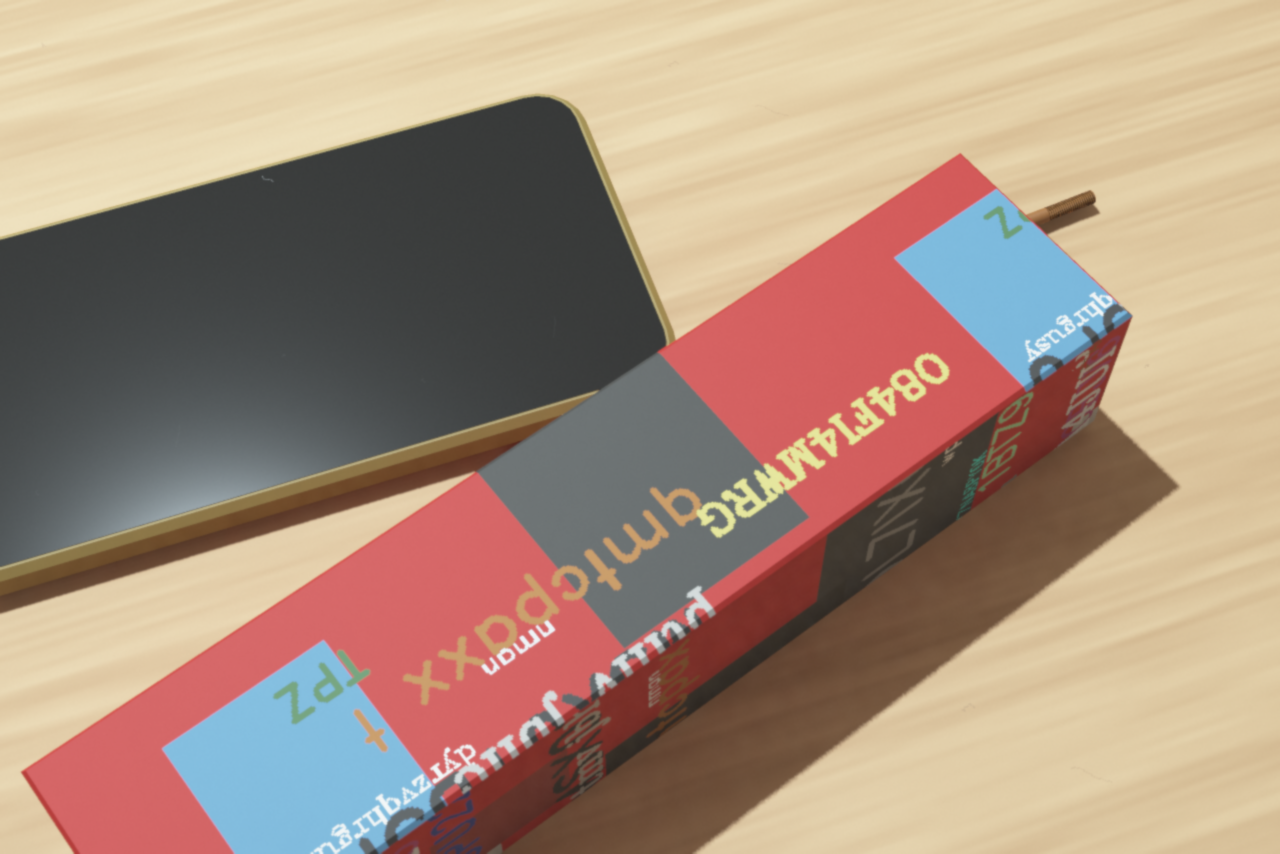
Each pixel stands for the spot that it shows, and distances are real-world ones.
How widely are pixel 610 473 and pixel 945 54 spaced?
145 millimetres

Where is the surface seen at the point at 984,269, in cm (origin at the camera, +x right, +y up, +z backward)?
(6.1, 2.8, -36.6)

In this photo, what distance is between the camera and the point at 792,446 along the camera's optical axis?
0.35 meters

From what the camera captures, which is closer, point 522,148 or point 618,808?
point 618,808

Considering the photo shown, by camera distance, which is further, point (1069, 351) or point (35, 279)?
point (35, 279)

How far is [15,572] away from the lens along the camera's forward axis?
372 millimetres

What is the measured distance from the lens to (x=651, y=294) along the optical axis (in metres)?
0.40

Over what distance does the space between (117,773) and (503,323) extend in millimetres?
119

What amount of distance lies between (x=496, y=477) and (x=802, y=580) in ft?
0.18

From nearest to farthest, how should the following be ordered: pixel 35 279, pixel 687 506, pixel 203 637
1. pixel 687 506
2. pixel 203 637
3. pixel 35 279

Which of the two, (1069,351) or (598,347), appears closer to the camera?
(1069,351)

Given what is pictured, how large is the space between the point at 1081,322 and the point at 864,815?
0.306 feet

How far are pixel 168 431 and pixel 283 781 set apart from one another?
0.298ft

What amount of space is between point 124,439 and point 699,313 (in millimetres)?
112

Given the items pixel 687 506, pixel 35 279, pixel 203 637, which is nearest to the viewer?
pixel 687 506

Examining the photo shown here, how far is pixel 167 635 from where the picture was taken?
1.225 feet

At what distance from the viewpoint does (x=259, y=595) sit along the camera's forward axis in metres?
0.38

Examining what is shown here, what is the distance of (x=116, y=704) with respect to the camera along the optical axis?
0.37m

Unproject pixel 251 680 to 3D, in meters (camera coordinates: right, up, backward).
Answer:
(-0.061, -0.040, -0.328)

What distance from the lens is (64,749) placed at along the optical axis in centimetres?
32.2

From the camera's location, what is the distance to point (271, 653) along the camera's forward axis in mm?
330

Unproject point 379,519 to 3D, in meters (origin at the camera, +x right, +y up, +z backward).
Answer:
(-0.048, -0.017, -0.385)

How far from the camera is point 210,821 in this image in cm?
31.6
